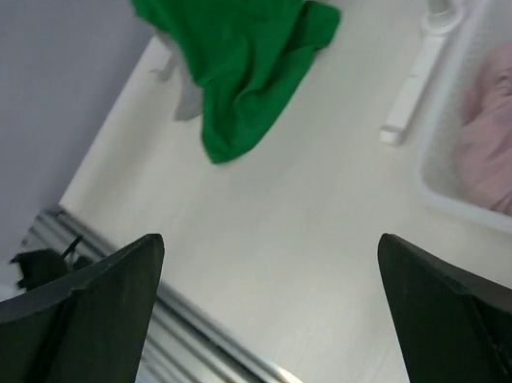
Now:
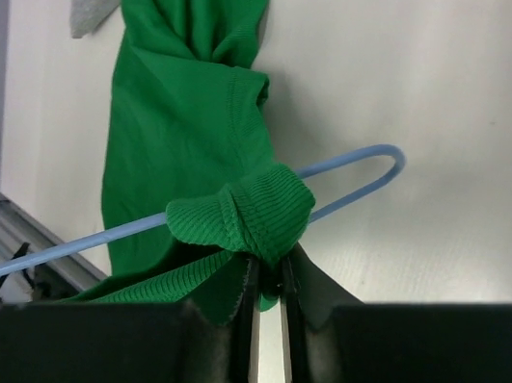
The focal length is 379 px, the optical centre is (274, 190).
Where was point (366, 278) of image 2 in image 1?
[320, 270]
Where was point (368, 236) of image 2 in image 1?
[325, 248]
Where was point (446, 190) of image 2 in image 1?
[364, 229]
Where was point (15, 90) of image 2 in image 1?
[105, 139]
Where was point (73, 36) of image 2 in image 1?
[175, 119]
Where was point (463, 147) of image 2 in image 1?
[373, 212]
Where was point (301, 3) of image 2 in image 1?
[313, 138]
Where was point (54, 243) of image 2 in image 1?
[100, 245]
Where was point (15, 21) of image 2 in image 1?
[123, 99]
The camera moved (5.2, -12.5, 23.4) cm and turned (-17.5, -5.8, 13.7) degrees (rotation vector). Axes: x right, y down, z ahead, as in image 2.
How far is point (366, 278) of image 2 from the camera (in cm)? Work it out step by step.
Match in image 1: (320, 270)
Lens distortion: small
With the camera's turn undone = (320, 270) rotated by (17.5, 5.8, -13.7) degrees = (363, 136)
Disparity in y = 136 − 278 = -142 px
Pixels from centre = 136 − 190 = -54 px
Depth = (focal length × move down − pixels from centre × move ahead) / disparity = (379 × (-12.5) − (-54) × 23.4) / (-142) = (-4737.5 − (-1263.6)) / (-142) = -3473.9 / (-142) = 24.5 cm
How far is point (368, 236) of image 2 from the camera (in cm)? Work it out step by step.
Match in image 1: (325, 248)
Lens distortion: small
With the camera's turn undone = (325, 248) rotated by (17.5, 5.8, -13.7) degrees = (364, 113)
Disparity in y = 113 − 236 = -123 px
Pixels from centre = 113 − 190 = -77 px
Depth = (focal length × move down − pixels from centre × move ahead) / disparity = (379 × (-12.5) − (-77) × 23.4) / (-123) = (-4737.5 − (-1801.8)) / (-123) = -2935.7 / (-123) = 23.9 cm
